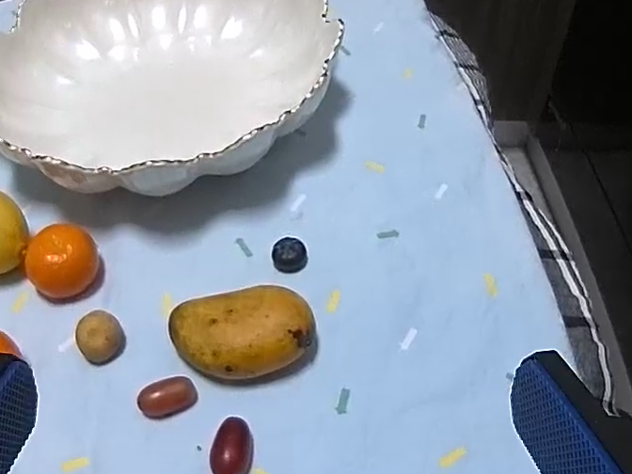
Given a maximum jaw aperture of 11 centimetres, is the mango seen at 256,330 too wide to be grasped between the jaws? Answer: Nope.
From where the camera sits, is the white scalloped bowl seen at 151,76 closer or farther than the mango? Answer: Farther.
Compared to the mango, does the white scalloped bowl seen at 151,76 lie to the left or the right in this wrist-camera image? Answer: Left.
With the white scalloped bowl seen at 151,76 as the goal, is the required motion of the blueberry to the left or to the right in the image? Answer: Left.
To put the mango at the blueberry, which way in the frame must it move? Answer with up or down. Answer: Up.
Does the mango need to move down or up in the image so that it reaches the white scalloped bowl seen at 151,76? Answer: Up.
